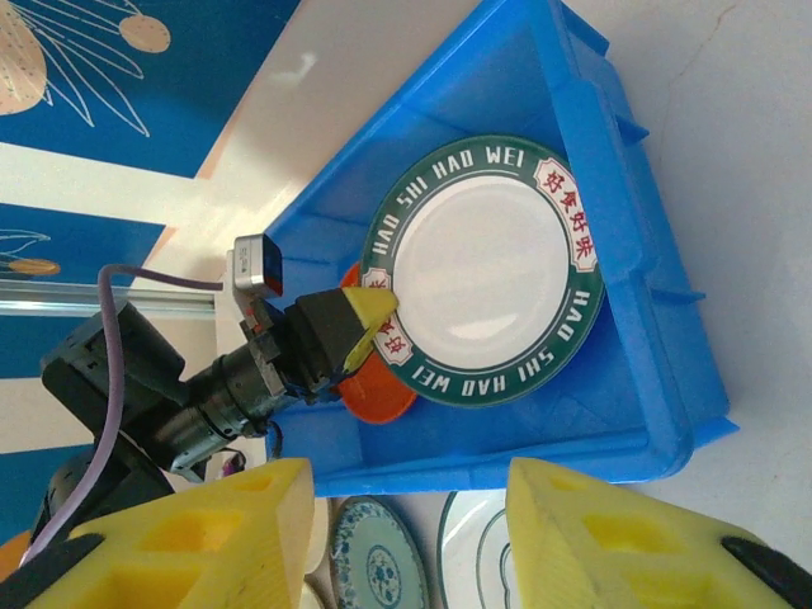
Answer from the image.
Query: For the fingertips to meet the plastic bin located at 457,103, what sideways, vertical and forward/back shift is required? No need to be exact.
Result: right: 3cm, up: 4cm, forward: 27cm
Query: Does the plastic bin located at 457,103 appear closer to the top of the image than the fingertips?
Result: yes
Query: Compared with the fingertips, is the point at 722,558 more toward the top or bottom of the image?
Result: bottom
